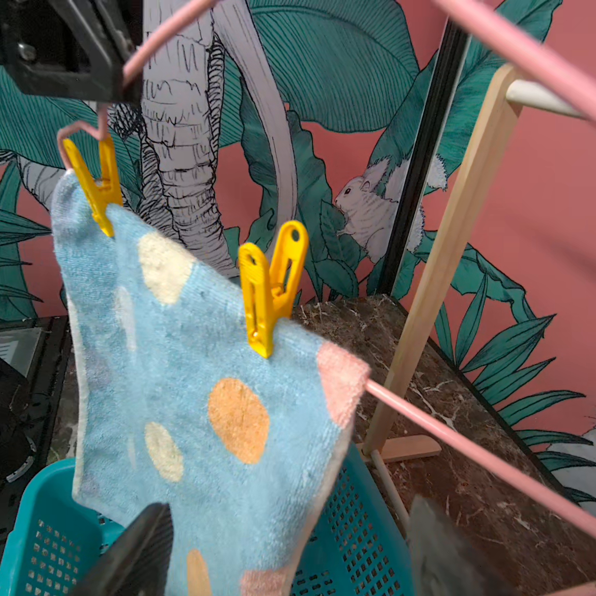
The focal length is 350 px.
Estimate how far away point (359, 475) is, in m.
0.388
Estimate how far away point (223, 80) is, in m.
0.555
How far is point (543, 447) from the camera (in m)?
0.558
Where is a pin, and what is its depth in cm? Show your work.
Position in the image: (100, 191)
Opposite edges: (83, 190), (118, 177)
Size in the image = √((118 - 83)² + (190 - 177)²) = 37 px
True size ≈ 2.2 cm
Depth = focal length × true size / size in the image = 350 × 2.2 / 37 = 20.8 cm
